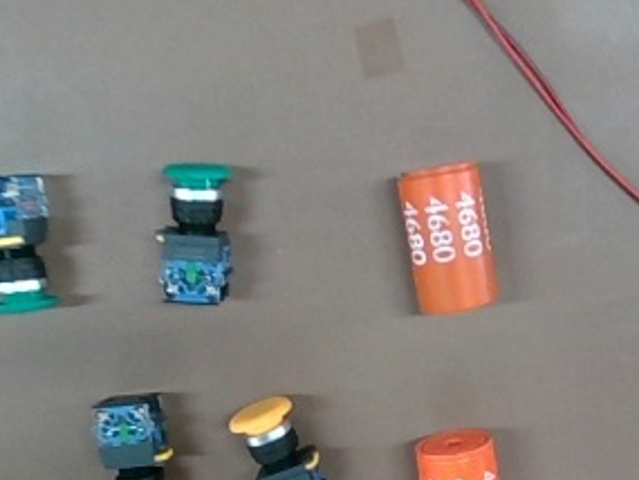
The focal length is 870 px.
Query: Does the orange cylinder at (442,198) stretch wider than 7 centimeters?
Result: Nope
Query: From end to end, how long is the orange cylinder at (442,198) in cm?
Result: 7.9 centimeters
Query: Say the depth of the orange cylinder at (442,198). Use cm.
Result: 46.9 centimeters
